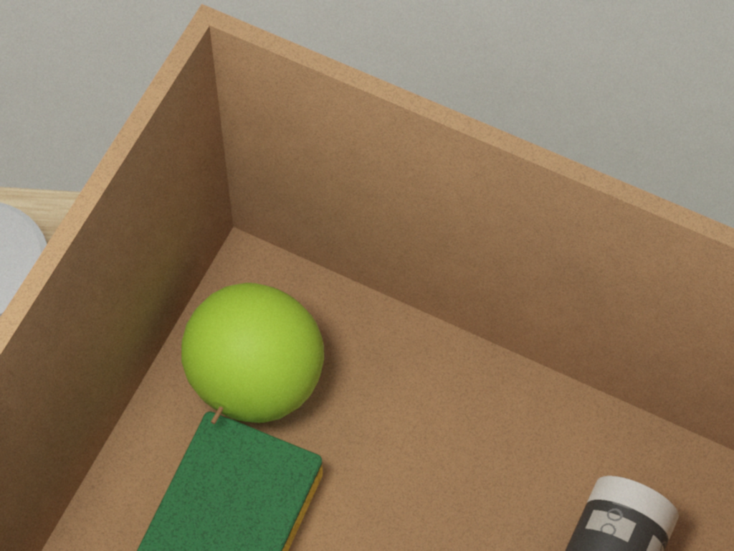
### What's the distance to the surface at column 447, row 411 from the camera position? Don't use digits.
one hundred three centimetres

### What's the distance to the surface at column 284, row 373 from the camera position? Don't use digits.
ninety-seven centimetres

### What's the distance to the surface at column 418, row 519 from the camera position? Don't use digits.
one hundred centimetres

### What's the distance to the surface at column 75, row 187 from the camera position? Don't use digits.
one hundred seventy-nine centimetres

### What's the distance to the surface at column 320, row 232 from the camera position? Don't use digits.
one hundred three centimetres

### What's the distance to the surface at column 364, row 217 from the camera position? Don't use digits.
ninety-nine centimetres

